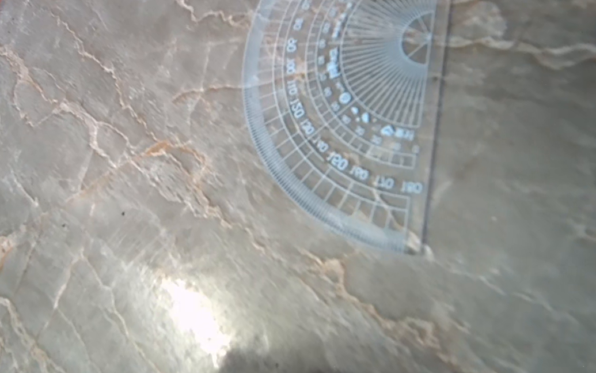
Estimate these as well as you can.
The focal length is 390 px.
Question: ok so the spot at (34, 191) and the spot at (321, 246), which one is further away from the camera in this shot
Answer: spot at (34, 191)

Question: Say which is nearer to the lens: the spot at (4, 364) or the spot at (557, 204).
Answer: spot at (557, 204)

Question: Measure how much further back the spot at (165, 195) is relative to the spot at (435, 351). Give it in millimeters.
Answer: 26

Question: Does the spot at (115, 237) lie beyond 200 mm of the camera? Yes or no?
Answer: no

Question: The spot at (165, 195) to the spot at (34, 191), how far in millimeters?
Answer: 64

